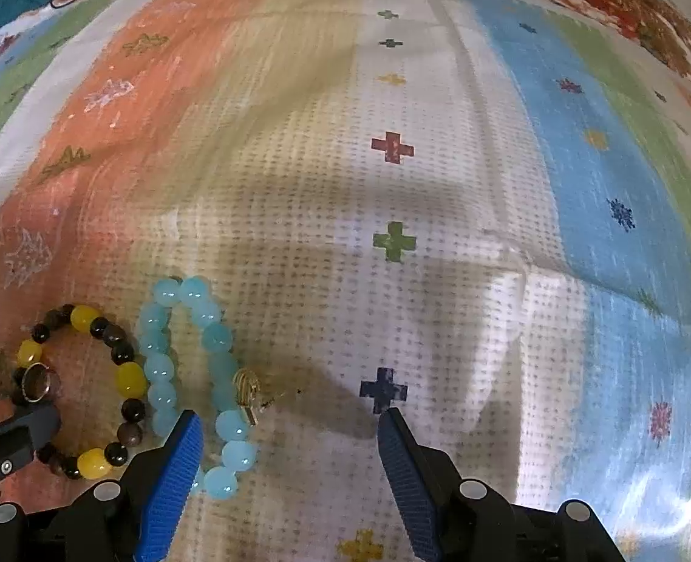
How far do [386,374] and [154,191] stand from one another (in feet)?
0.435

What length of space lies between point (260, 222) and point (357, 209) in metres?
0.040

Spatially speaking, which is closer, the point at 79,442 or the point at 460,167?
the point at 79,442

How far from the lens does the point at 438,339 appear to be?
131 mm

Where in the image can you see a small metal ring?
(38, 384)

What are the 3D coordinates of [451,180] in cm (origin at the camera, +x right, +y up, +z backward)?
(4.9, 4.7, -16.5)

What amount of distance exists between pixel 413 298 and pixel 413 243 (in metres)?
0.023

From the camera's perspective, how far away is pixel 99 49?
0.748 feet

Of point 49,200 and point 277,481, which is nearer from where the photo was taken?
point 277,481

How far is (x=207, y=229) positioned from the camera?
0.149 meters

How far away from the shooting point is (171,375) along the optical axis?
124mm

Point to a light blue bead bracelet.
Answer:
[217,337]

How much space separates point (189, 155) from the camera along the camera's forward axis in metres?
0.169

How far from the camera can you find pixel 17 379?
0.117 meters

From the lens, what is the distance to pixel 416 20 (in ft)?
0.803

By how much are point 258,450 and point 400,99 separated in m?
0.185

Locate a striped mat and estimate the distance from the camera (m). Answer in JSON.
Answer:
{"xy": [480, 223], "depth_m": 0.153}

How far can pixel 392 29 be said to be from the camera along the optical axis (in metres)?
0.233

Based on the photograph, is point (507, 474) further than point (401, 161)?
No

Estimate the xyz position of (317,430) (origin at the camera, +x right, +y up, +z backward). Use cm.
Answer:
(-0.9, -5.0, -11.9)
